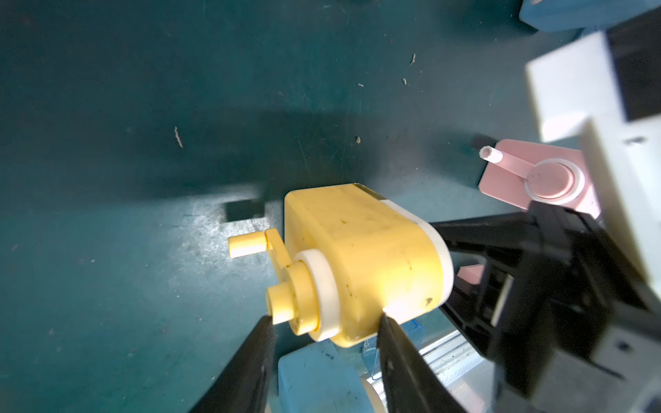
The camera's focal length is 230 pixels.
<question>What's the range from the camera to point (92, 277)? [cm] Return JSON.</question>
<answer>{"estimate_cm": 11.4}</answer>
<question>So how far away from us is point (297, 291) in this picture? [cm] Return JSON.</question>
<answer>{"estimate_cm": 8.7}</answer>
<question>how far away is point (312, 65) from point (203, 167)
[cm] Return JSON.</question>
<answer>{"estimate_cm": 7.7}</answer>
<question>Which one is more distant from the lens: point (449, 159) or point (203, 167)? Return JSON.</question>
<answer>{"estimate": "point (449, 159)"}</answer>
